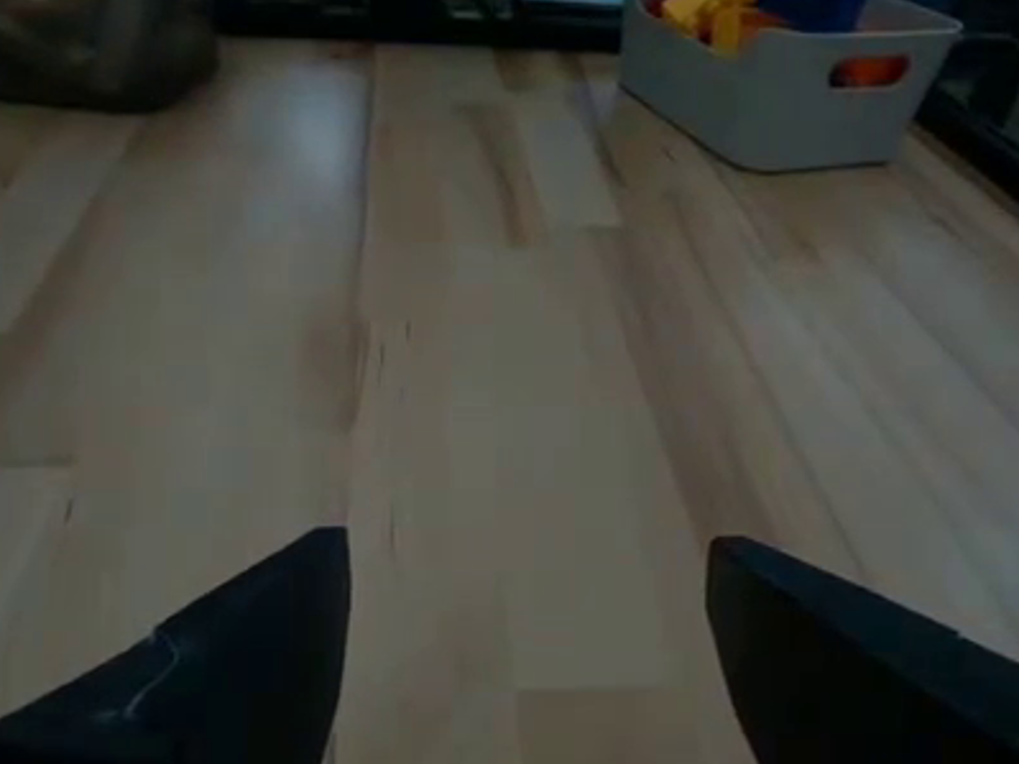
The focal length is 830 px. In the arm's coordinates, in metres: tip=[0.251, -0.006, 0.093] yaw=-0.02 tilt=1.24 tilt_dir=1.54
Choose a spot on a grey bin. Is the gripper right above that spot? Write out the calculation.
Grey bin: at (754, 100)
Spot straight below the gripper: below the picture
Gap right in the picture ≈ 0.160 m
Gap up in the picture ≈ 0.412 m
Picture right, in the arm's axes = (cos(yaw), sin(yaw)) = (cos(-0.02), sin(-0.02)) = (1.000, -0.020)
Picture up, in the arm's axes = (-sin(yaw), cos(yaw)) = (0.020, 1.000)
Move = gap right * picture right + gap up * picture up = 0.160 * (1.000, -0.020) + 0.412 * (0.020, 1.000) = (0.168, 0.409) m
New position = tip + move = (0.251, -0.006) + (0.168, 0.409) = (0.419, 0.403) m
Distance to move = sqrt(0.168^2 + 0.409^2) = 0.442 m
Lined up (within 0.02 m)? 0.442 >= 0.02, so no
